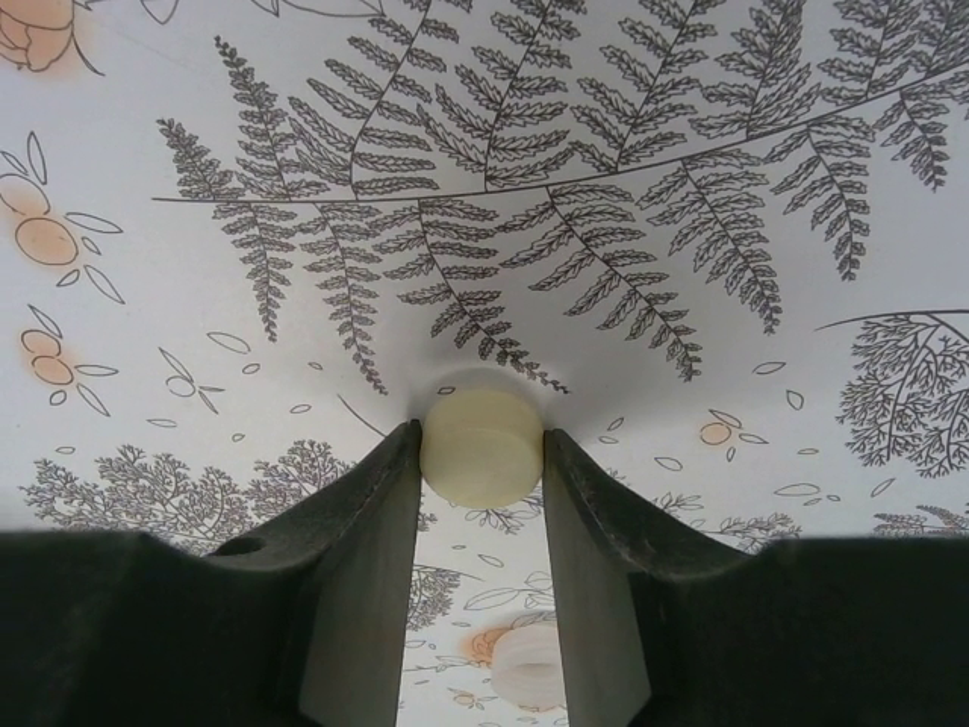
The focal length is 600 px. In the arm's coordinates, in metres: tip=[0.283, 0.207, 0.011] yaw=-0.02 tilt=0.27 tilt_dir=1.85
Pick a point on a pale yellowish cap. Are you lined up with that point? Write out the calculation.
Pale yellowish cap: pixel (483, 447)
Going straight down, the gripper lands at: (480, 437)
Error right in the picture ≈ 0.002 m
Error up in the picture ≈ 0.006 m
Picture right, in the arm's axes = (cos(yaw), sin(yaw)) = (cos(-0.02), sin(-0.02)) = (1.000, -0.020)
Picture up, in the arm's axes = (-sin(yaw), cos(yaw)) = (0.020, 1.000)
Move = error right × picture right + error up × picture up = 0.002 × (1.000, -0.020) + 0.006 × (0.020, 1.000) = (0.002, 0.006) m
Goal = tip + move = (0.283, 0.207) + (0.002, 0.006) = (0.285, 0.213) m
Length of the move = √(0.002² + 0.006²) = 0.006 m
Lined up (within 0.02 m)? 0.006 < 0.02, so yes
